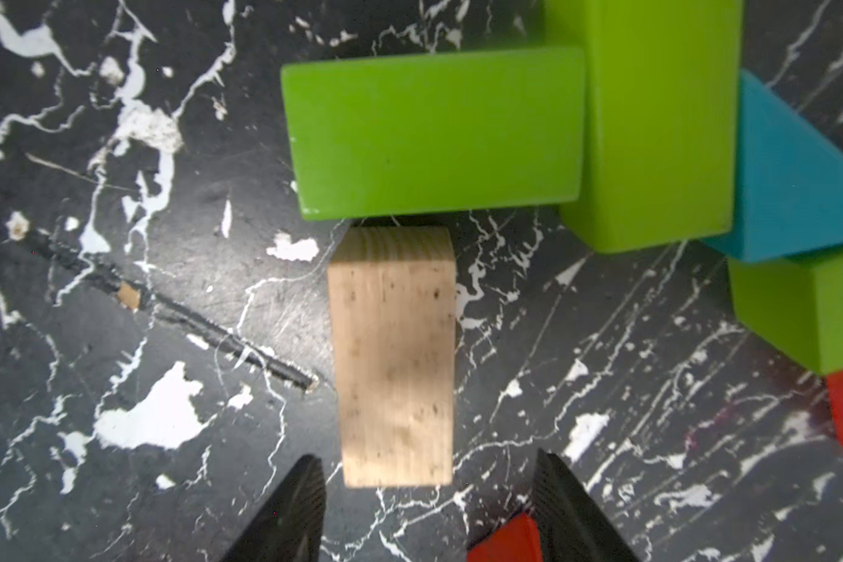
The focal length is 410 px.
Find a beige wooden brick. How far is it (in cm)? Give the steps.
Position in the image: (391, 353)
Opposite edges: (333, 357), (455, 354)
Apparent size = sqrt((455 - 333)^2 + (357 - 354)^2) = 122 px
Real size: about 2.9 cm
Distance from the camera = focal length * real size / apparent size = 410 * 2.9 / 122 = 9.7 cm
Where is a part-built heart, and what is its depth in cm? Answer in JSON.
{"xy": [655, 62], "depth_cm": 8.2}
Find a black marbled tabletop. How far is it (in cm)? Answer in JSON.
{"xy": [53, 315], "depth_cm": 12.4}
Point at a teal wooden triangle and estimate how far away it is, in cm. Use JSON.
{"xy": [794, 182], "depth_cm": 8.9}
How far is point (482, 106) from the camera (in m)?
0.083
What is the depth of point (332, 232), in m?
0.120
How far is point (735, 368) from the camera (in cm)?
13.8
